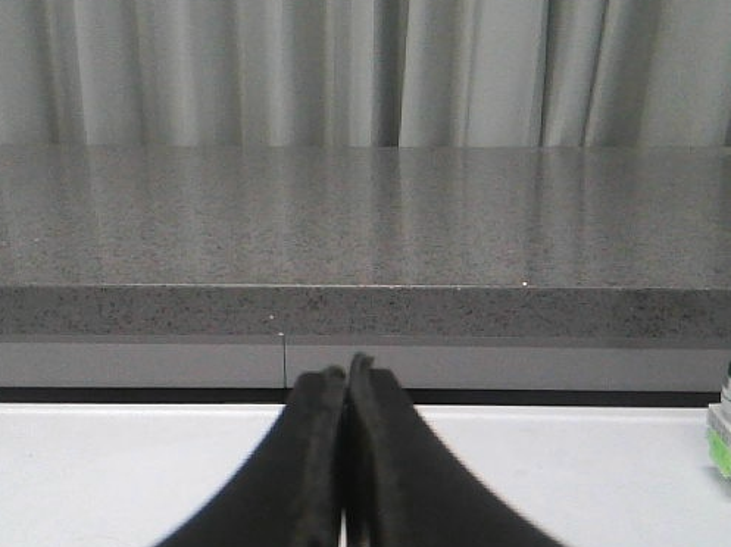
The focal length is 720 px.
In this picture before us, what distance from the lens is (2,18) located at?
1080 millimetres

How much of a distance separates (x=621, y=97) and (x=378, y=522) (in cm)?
115.5

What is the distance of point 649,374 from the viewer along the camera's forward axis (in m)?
0.554

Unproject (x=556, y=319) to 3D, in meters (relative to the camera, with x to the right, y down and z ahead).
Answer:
(0.139, 0.034, 0.533)

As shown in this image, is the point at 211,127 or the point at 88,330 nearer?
the point at 88,330

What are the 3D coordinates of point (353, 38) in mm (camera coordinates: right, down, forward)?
(-18, -354, 1079)

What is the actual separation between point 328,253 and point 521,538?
537 millimetres

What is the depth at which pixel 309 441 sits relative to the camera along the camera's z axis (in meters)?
0.095

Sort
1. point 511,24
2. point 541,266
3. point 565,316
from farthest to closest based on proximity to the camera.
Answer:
point 511,24 > point 541,266 > point 565,316

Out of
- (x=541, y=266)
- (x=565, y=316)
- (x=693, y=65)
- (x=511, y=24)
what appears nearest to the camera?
(x=565, y=316)

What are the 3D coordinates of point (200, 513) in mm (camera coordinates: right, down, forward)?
(-17, 25, 76)

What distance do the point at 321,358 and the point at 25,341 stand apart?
0.739 feet

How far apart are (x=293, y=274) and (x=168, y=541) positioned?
488 millimetres

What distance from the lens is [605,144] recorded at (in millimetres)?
1139

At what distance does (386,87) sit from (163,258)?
0.620m

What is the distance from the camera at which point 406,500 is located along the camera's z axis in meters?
0.078

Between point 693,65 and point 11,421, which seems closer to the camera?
point 11,421

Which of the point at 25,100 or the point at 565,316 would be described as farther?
the point at 25,100

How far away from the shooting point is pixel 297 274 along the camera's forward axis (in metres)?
0.555

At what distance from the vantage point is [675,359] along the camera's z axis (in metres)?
0.548

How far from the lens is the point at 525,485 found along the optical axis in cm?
46.6

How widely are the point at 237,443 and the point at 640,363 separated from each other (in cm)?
30.3

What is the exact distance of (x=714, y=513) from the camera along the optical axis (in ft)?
1.446
